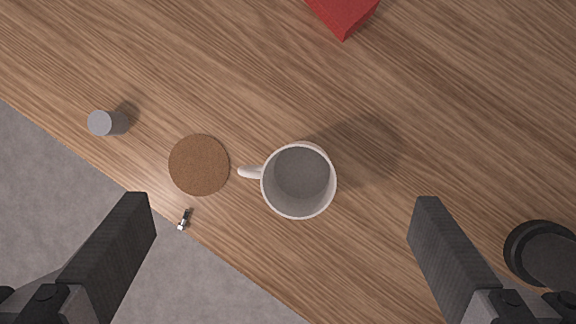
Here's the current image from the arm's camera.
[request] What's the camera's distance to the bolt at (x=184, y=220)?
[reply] ~468 mm
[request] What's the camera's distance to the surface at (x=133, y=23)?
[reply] ~456 mm
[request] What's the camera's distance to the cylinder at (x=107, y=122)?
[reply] ~431 mm
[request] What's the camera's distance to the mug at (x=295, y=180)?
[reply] ~453 mm
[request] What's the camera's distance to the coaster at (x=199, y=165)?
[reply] ~464 mm
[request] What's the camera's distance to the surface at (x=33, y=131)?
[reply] ~1477 mm
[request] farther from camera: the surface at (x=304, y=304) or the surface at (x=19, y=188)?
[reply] the surface at (x=19, y=188)
